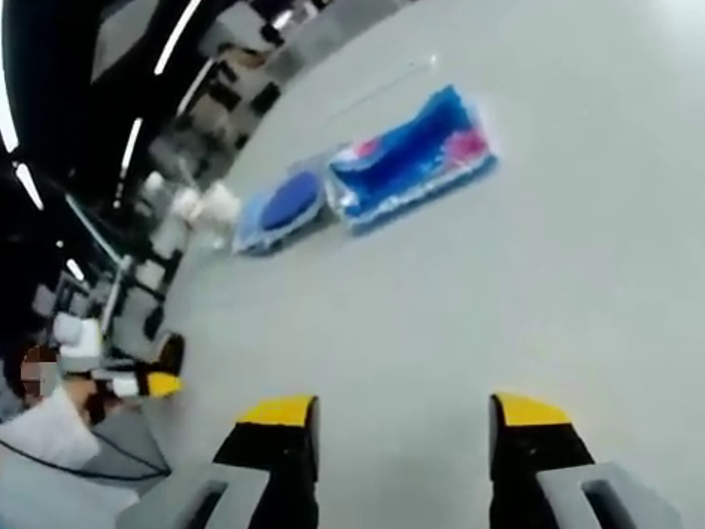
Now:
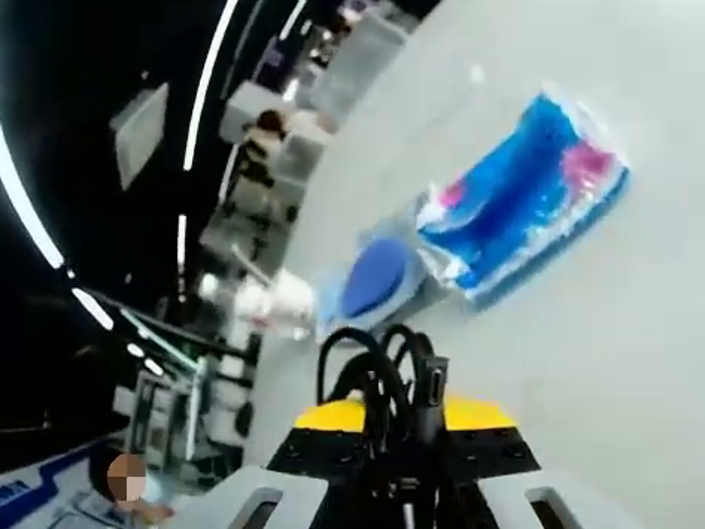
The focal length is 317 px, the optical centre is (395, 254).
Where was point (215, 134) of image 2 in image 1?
[194, 45]
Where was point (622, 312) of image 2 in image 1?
[452, 254]
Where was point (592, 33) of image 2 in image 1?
[535, 51]
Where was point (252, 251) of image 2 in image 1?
[196, 170]
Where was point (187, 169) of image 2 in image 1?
[157, 73]
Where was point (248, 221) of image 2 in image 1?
[199, 140]
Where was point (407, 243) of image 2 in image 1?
[322, 176]
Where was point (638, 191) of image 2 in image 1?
[501, 171]
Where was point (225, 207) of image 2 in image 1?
[181, 121]
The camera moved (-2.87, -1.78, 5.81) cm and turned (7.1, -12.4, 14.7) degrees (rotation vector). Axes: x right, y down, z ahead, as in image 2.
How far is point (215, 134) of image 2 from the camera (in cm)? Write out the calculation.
Same point in image 1: (194, 45)
Lens distortion: too large to triangulate
Estimated depth ≈ 363.4 cm
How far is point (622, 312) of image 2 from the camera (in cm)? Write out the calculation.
Same point in image 1: (452, 254)
Lens distortion: too large to triangulate
Estimated depth ≈ 11.4 cm
